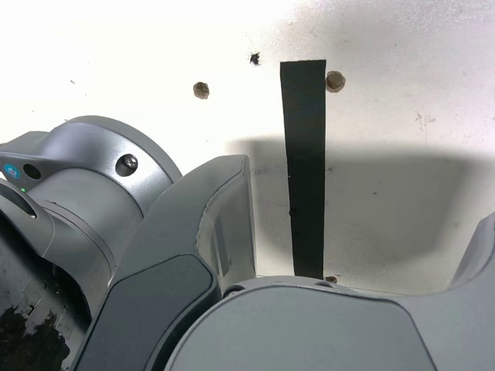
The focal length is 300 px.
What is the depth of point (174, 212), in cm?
8.8
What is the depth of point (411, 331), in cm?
5.1
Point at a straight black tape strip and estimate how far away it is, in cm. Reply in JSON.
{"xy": [302, 77], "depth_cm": 13.6}
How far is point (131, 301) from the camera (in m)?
0.07
